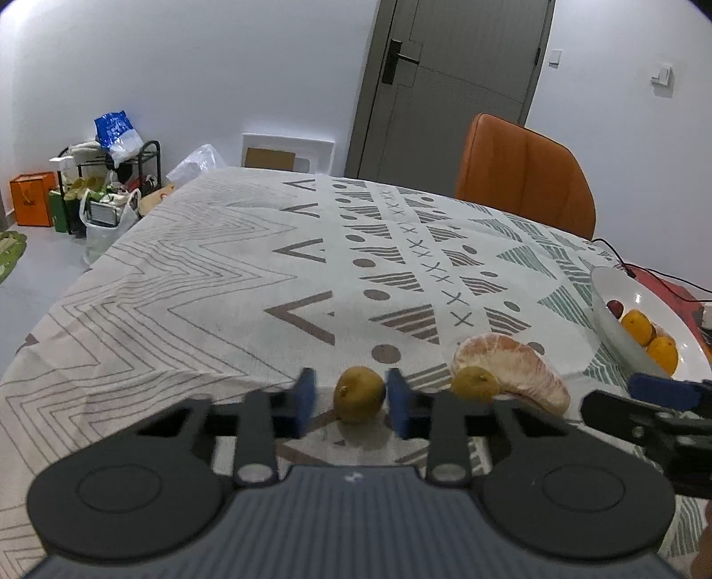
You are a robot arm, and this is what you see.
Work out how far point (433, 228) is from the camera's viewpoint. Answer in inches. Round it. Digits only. 14
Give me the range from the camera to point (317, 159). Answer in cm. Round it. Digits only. 152
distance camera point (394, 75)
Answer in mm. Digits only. 1302
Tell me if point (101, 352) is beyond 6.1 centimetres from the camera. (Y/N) Y
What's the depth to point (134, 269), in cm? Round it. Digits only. 21
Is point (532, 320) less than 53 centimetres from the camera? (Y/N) Y
